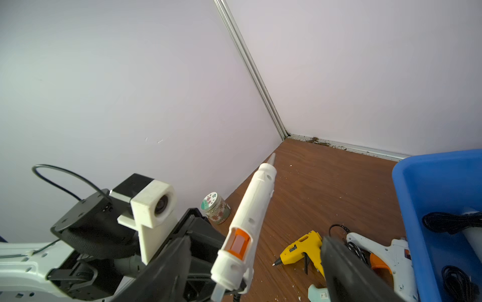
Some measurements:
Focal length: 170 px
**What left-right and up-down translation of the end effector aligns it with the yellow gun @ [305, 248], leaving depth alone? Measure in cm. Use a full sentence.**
In the wrist camera view, aligning the jaws with the yellow gun @ [305, 248] takes a move of 13.3 cm to the right and 28.4 cm down.

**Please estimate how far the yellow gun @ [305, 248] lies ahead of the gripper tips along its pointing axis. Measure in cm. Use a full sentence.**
Along the gripper's pointing direction, the yellow gun @ [305, 248] lies ahead of the fingertips by 20.2 cm.

